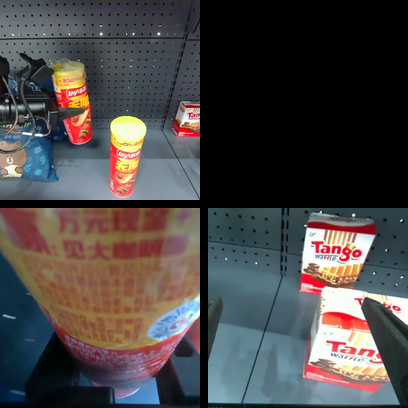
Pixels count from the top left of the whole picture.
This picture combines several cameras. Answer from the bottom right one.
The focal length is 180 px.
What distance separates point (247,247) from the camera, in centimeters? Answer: 35.3 centimeters
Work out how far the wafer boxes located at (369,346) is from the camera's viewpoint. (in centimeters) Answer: 16.9 centimeters
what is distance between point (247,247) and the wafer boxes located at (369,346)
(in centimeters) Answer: 30.0 centimeters
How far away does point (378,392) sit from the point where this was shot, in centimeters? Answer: 27.3 centimeters
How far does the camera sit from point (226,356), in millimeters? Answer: 270 millimeters
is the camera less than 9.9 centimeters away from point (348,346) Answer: No
